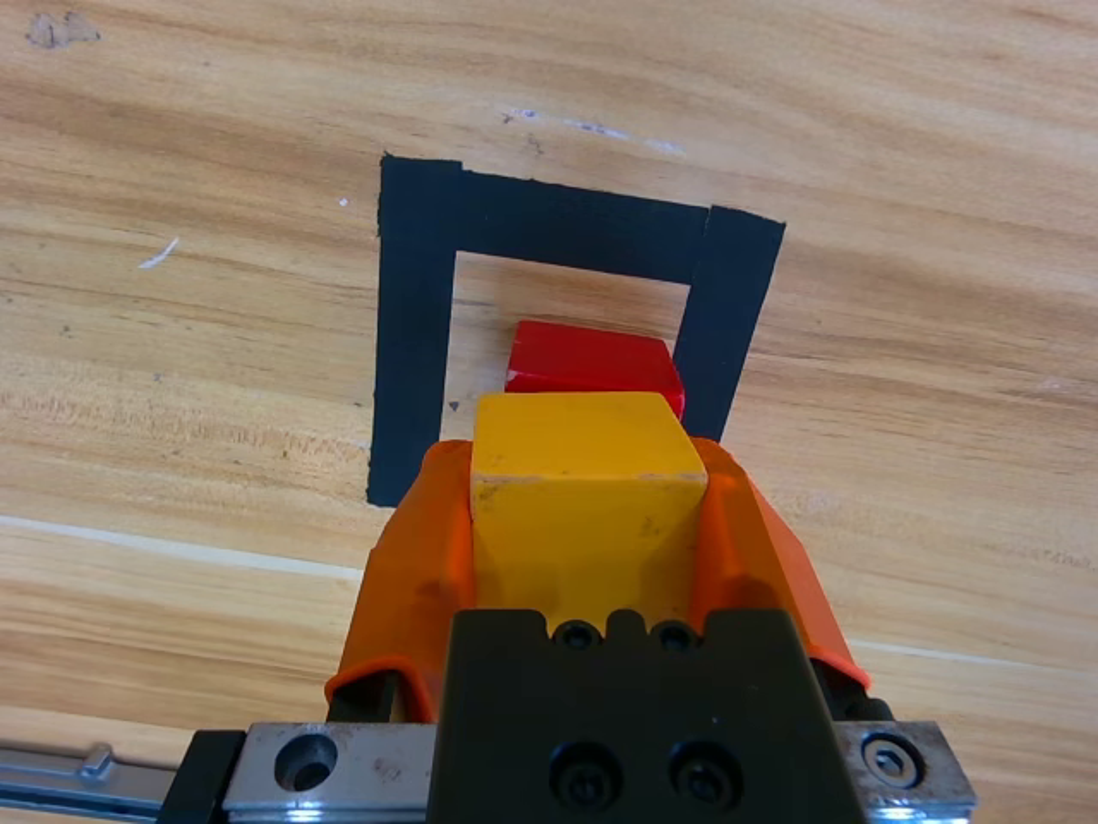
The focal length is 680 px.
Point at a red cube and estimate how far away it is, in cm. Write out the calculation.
Pixel: (594, 368)
Endpoints: (510, 353), (679, 380)
Span in pixels = √((679 − 510)² + (380 − 353)²) = 171 px
Physical span ≈ 4.0 cm
Distance = focal length × physical span ÷ span in pixels = 680 × 4.0 ÷ 171 = 15.9 cm
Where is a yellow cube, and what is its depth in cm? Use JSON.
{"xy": [587, 481], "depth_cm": 11.9}
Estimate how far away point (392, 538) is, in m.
0.11
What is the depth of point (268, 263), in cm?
17.9
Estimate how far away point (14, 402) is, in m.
0.20
